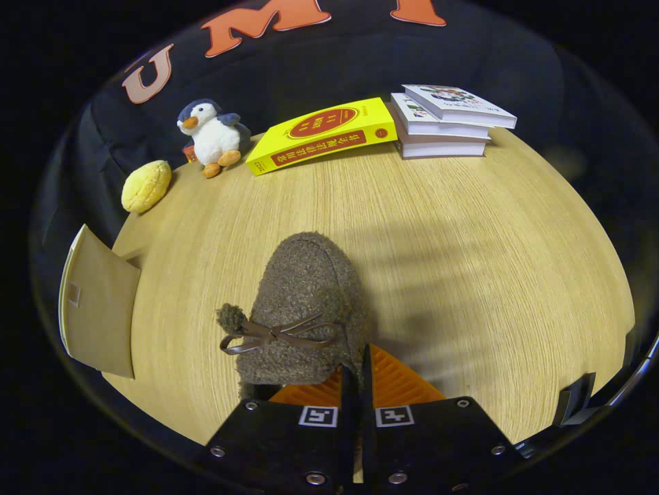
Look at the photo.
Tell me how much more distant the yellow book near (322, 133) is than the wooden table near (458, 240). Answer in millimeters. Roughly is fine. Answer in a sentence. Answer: Relative to the wooden table near (458, 240), the yellow book near (322, 133) is further back by 101 millimetres.
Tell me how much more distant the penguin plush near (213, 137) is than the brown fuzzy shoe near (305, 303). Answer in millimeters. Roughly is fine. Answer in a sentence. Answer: Relative to the brown fuzzy shoe near (305, 303), the penguin plush near (213, 137) is further back by 251 millimetres.
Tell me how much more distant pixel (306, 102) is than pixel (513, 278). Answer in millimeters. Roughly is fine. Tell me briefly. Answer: Relative to pixel (513, 278), pixel (306, 102) is further back by 350 millimetres.
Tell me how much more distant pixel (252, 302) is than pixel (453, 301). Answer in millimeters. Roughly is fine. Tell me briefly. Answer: Relative to pixel (453, 301), pixel (252, 302) is further back by 55 millimetres.
